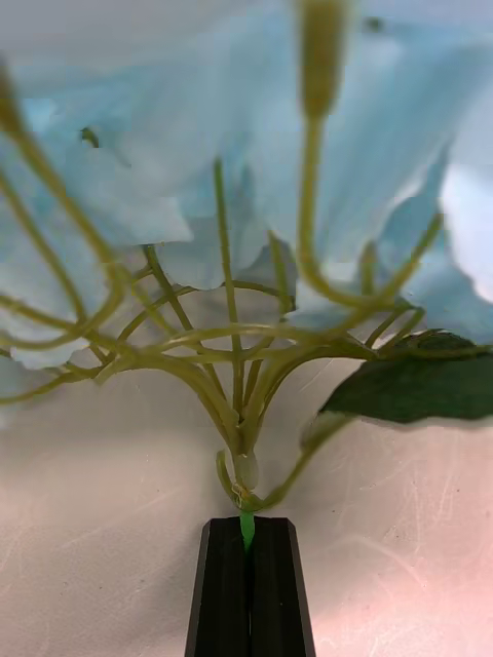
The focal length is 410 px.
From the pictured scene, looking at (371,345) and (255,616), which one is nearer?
(255,616)

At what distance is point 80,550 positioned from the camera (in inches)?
3.85

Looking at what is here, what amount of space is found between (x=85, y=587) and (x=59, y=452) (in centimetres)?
3.4

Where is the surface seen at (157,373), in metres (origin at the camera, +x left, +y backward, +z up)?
(0.020, -0.098, -0.011)

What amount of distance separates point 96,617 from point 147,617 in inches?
0.49

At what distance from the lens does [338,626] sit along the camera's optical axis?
0.107m

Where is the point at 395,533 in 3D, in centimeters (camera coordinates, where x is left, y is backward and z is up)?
(-4.2, -10.9, -5.5)

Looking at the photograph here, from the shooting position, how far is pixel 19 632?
9.6 centimetres

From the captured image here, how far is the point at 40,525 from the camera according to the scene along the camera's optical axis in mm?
96

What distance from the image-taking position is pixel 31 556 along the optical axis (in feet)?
0.315

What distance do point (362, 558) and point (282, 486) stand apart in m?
0.030

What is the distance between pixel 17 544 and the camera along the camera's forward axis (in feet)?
0.314

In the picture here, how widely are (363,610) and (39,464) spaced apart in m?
0.093

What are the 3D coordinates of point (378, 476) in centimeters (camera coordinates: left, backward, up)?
(-3.7, -10.8, -4.0)

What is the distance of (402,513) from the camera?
0.109 m

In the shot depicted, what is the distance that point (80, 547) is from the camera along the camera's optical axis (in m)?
0.098

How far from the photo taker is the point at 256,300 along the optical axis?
9.6 centimetres

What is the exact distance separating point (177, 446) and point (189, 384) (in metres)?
0.016

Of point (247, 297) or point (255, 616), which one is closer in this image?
point (255, 616)

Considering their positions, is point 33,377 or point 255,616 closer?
point 255,616
